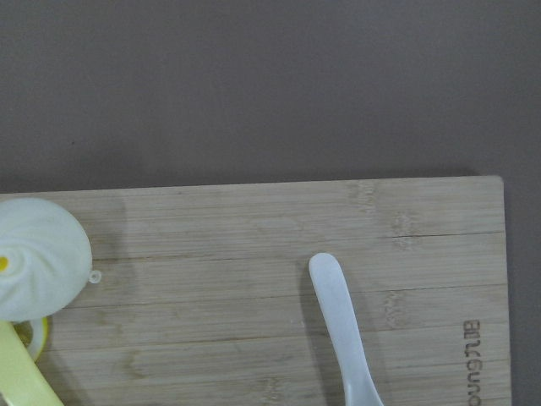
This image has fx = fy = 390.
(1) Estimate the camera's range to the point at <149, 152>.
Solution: 23.0 cm.
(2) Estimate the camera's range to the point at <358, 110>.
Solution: 24.0 cm.
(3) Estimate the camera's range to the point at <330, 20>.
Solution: 24.0 cm.
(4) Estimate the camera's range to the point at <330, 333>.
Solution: 21.0 cm.
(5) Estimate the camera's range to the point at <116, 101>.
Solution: 22.9 cm.
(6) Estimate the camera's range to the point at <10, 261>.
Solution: 17.2 cm.
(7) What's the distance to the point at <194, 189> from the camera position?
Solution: 21.9 cm.
